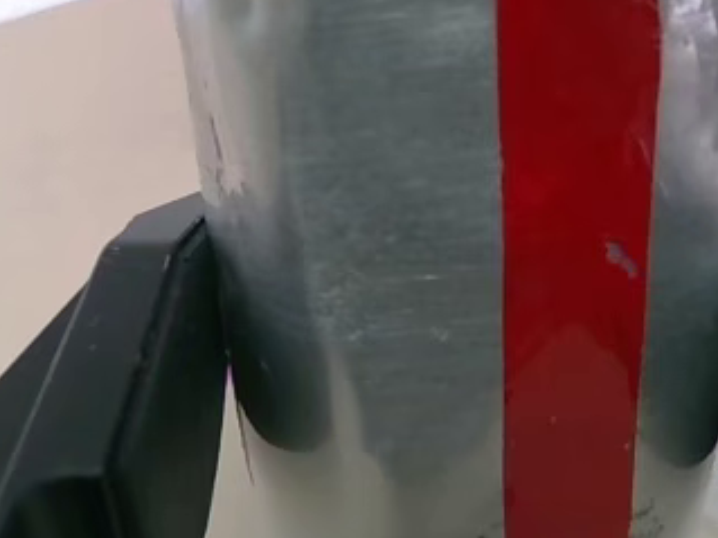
What's the depth to the jar at pixel (476, 77)? Answer in cm. Tell me briefly.
The jar at pixel (476, 77) sits 5.9cm from the camera.
what's the real distance pixel (707, 43) to the jar at pixel (476, 77)
Answer in cm. Use a full sentence.
The direct distance between pixel (707, 43) and the jar at pixel (476, 77) works out to 1.7cm.
Which is nearer in depth, pixel (712, 406) or pixel (707, 43)? Use a full sentence.
Of pixel (712, 406) and pixel (707, 43), nearest the camera position is pixel (707, 43).
How far away from the viewer does pixel (631, 217) sit? Answer in cm. Tell me briefly.
The scene depth at pixel (631, 217) is 6.4cm.
In this picture, how far from the camera is pixel (469, 223)? Answer in cm. Tell me briefly.
From the lens, pixel (469, 223) is about 6.4cm away.
Say the depth of pixel (300, 84). Answer in cm. Tell me briefly.
The camera's distance to pixel (300, 84) comes out to 6.2cm.
depth of pixel (176, 318)
Answer in cm. Tell me briefly.
The z-distance from the camera to pixel (176, 318) is 7.4cm.
Estimate depth: pixel (262, 435). Answer in cm. Tell me briefly.
In this image, the depth of pixel (262, 435) is roughly 8.8cm.
